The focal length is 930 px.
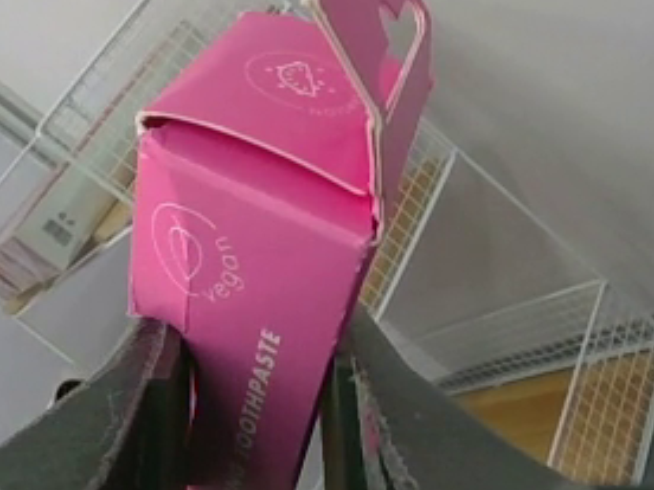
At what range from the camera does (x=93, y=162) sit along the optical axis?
585mm

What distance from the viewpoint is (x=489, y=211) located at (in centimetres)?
77.7

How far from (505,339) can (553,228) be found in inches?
6.56

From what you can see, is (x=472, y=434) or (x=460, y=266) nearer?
(x=472, y=434)

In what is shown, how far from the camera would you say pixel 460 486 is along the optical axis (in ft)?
0.25

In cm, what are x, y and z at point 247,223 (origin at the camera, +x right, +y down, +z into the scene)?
(-0.9, -0.3, 10.6)

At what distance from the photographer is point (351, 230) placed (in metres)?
0.10

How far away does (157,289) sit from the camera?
0.388 feet

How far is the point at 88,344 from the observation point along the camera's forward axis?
2.955 ft

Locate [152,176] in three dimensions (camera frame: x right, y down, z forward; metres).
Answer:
(-0.021, -0.008, 0.108)

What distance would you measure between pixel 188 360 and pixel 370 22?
0.165 feet

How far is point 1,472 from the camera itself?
0.258 ft

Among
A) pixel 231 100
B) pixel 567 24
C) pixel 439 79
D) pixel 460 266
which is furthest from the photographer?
pixel 460 266

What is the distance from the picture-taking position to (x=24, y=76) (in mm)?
895

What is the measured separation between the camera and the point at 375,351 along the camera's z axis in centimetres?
11.7

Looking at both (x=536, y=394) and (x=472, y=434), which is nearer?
(x=472, y=434)

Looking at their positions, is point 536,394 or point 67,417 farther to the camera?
point 536,394

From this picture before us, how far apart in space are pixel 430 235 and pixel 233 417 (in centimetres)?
71.7

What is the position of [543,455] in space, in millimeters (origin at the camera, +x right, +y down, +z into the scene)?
(173, 168, 766)

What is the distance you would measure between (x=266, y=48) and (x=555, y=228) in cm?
67.2

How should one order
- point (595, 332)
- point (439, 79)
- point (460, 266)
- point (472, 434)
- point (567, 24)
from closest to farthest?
point (472, 434)
point (567, 24)
point (439, 79)
point (595, 332)
point (460, 266)

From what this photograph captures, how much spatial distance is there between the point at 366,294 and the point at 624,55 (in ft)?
0.76

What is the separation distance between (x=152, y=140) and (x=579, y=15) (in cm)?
54.4
